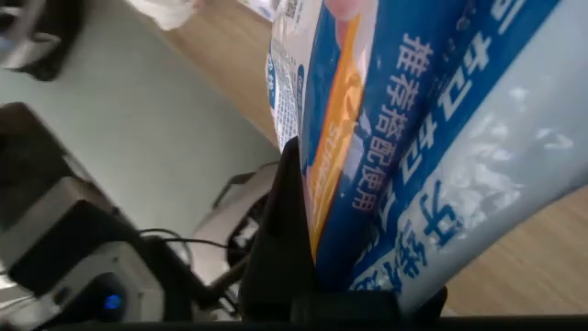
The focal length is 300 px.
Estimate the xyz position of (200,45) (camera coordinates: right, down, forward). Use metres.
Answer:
(-0.137, -0.176, 0.441)

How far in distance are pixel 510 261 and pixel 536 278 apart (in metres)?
0.022

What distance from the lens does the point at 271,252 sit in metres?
0.081

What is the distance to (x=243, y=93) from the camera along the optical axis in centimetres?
40.2

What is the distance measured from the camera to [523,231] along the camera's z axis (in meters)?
0.274

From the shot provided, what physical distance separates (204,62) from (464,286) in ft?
1.388

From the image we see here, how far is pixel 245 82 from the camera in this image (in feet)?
1.326

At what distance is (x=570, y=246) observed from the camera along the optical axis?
0.855 ft

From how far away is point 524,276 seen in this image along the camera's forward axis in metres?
0.270

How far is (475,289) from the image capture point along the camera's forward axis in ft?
0.926

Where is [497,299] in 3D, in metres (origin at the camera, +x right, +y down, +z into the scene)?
(0.189, 0.124, 0.275)

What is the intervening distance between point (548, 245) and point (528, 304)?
0.057 meters

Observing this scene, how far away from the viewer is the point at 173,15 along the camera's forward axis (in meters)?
0.403

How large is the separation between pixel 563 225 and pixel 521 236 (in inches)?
1.33

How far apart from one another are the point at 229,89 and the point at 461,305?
0.367 metres

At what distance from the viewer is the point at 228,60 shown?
42.0 centimetres

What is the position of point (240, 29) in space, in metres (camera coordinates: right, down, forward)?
(-0.075, -0.190, 0.420)
